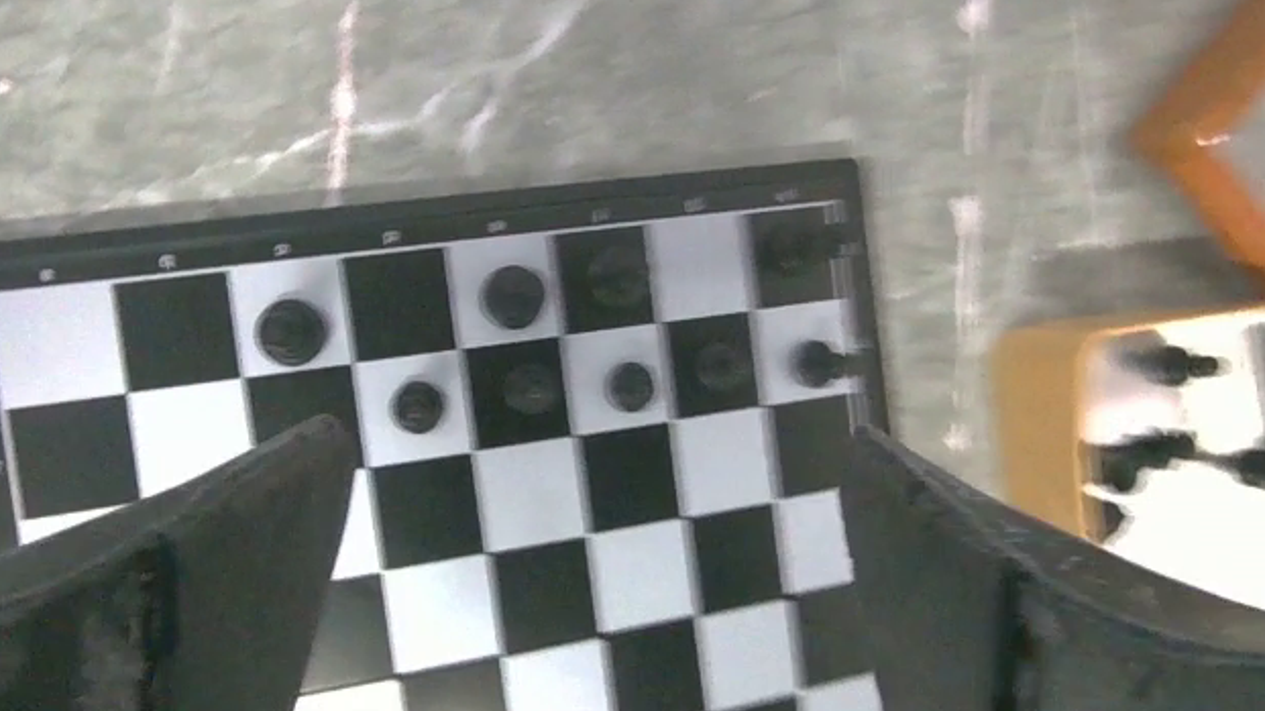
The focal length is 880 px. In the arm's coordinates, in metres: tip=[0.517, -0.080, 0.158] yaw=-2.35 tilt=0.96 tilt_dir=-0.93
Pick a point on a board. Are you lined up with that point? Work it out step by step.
Board: at (589, 347)
Going straight down, the gripper lands at: (523, 408)
Error right in the picture ≈ 0.021 m
Error up in the picture ≈ 0.019 m
Picture right, in the arm's axes = (cos(yaw), sin(yaw)) = (cos(-2.35), sin(-2.35)) = (-0.703, -0.711)
Picture up, in the arm's axes = (-sin(yaw), cos(yaw)) = (0.711, -0.703)
Move = error right · picture right + error up · picture up = 0.021 · (-0.703, -0.711) + 0.019 · (0.711, -0.703) = (-0.001, -0.028) m
New position = tip + move = (0.517, -0.080) + (-0.001, -0.028) = (0.516, -0.108) m
Length of the move = √((-0.001)² + (-0.028)²) = 0.028 m
Lined up (within 0.02 m)? 0.028 ≥ 0.02, so no
